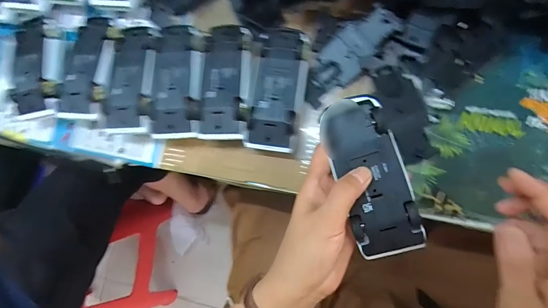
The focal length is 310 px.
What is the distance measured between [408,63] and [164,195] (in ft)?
2.661

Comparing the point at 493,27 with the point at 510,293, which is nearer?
the point at 510,293

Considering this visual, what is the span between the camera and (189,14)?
0.378 m

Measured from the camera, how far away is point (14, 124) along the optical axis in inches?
16.12

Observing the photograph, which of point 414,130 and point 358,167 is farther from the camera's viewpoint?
point 414,130

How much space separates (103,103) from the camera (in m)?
0.347

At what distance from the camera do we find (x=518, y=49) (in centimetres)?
30.8

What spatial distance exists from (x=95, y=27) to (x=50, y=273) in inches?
17.49

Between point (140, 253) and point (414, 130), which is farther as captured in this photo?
point (140, 253)

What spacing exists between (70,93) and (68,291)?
1.421 feet

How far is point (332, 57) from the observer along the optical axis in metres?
0.339

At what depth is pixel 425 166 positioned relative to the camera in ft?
1.057

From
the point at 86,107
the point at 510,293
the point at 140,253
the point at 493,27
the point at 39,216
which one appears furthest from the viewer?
the point at 140,253

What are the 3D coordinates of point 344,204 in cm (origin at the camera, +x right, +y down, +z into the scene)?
(5.2, 3.7, 23.3)

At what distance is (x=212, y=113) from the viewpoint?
324mm

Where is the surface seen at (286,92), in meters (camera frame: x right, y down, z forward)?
(0.013, -0.063, 0.320)

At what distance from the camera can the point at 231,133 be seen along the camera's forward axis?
1.080 ft

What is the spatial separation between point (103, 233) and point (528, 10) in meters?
0.755

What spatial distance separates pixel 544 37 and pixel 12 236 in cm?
76.3

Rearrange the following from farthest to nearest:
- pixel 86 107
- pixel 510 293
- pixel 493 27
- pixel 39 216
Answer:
pixel 39 216
pixel 86 107
pixel 493 27
pixel 510 293

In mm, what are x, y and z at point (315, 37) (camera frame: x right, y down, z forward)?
(45, -126, 342)

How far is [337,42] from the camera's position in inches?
13.21

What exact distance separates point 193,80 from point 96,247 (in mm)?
490
